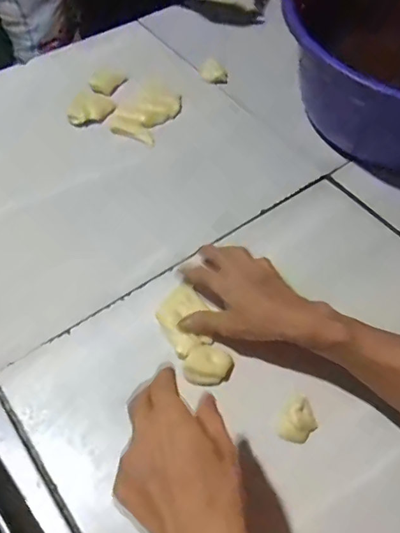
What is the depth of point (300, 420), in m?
0.42
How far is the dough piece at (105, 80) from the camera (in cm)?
70.6
